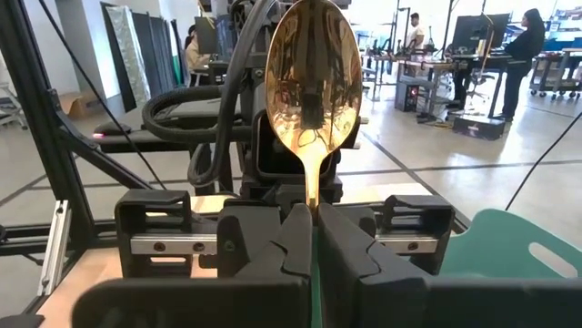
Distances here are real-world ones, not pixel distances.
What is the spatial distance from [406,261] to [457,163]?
11.391ft

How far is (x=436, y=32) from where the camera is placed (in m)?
4.712

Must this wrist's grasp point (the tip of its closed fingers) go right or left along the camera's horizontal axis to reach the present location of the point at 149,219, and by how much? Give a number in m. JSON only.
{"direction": "left", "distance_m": 0.087}

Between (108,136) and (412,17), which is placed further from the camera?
(412,17)

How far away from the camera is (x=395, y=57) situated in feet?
16.202

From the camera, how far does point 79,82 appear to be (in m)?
4.919

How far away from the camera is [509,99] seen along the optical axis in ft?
12.841

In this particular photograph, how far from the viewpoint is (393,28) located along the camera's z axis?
484.7 cm

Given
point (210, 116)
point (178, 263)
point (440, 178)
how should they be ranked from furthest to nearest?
point (440, 178) > point (210, 116) > point (178, 263)

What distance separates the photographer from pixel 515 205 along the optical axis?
7.533ft

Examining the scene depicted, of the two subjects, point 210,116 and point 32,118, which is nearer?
point 32,118

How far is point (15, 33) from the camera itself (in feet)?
1.372

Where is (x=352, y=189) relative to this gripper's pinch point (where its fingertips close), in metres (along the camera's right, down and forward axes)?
(0.154, 0.042, 0.648)

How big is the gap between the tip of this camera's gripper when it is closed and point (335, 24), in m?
0.072

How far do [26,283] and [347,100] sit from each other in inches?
24.80

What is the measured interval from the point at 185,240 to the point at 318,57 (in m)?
0.114

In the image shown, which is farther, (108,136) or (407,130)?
(407,130)

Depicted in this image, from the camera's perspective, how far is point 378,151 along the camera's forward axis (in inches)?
136.12

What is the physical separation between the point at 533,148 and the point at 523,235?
152.49 inches

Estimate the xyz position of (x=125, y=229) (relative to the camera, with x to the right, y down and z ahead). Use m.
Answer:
(-0.084, 0.033, 0.152)

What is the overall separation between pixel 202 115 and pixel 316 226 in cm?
95.6

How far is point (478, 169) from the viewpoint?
114.59 inches

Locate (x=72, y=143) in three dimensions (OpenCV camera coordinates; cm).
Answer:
(-35.6, -3.6, 48.2)

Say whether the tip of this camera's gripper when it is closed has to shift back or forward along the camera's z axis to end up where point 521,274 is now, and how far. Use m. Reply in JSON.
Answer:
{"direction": "forward", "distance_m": 0.309}

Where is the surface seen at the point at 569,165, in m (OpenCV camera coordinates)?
(2.850, -0.002, 2.957)

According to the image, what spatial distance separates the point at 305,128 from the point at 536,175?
3.541 metres

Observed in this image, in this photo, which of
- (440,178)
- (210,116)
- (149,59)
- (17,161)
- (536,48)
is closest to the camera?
(210,116)
